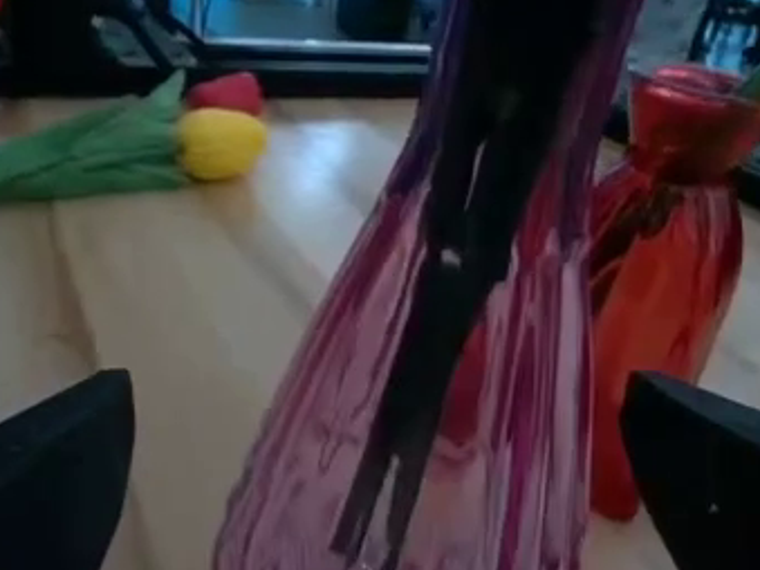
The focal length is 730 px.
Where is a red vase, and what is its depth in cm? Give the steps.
Pixel: (662, 200)
Opposite edges: (594, 505), (708, 71)
Span in the image = √((708 − 594)² + (505 − 71)²) = 449 px
Real span ≈ 11.3 cm
Depth = focal length × real span ÷ span in the image = 730 × 11.3 ÷ 449 = 18.4 cm
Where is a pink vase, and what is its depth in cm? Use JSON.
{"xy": [397, 559], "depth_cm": 9.7}
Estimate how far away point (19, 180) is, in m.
0.307
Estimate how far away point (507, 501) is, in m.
0.096
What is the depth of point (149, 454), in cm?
19.0
